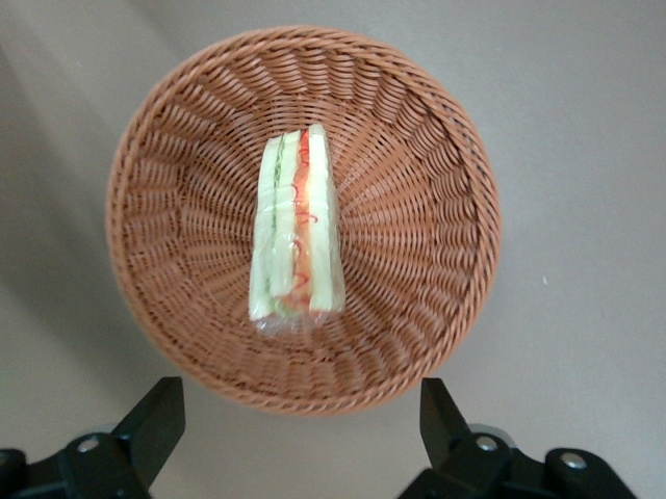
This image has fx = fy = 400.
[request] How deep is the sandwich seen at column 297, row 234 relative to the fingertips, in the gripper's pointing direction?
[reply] 0.10 metres
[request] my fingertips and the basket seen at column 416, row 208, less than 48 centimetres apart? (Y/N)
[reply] Y
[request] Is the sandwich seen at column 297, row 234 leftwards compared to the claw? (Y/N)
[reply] Y
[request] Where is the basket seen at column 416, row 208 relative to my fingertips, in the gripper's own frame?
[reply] 0.08 metres right, 0.06 metres up and 0.18 metres forward
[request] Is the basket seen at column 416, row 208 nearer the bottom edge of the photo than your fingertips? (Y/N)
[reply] N
